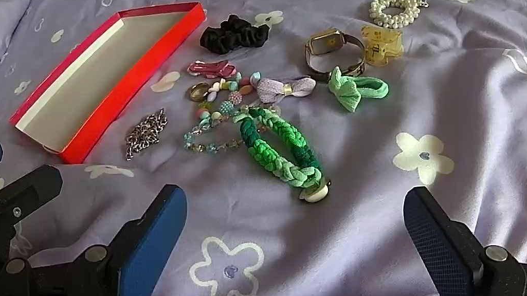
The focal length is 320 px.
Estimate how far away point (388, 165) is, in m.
0.186
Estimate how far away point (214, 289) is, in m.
0.153
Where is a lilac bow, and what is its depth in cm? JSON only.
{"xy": [286, 87], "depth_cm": 26.2}
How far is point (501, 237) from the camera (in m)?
0.146
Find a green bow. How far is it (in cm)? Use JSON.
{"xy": [356, 90], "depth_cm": 23.8}
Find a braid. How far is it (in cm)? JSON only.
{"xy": [281, 149], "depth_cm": 22.7}
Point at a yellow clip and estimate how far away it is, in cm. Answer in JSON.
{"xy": [381, 49], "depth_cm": 28.3}
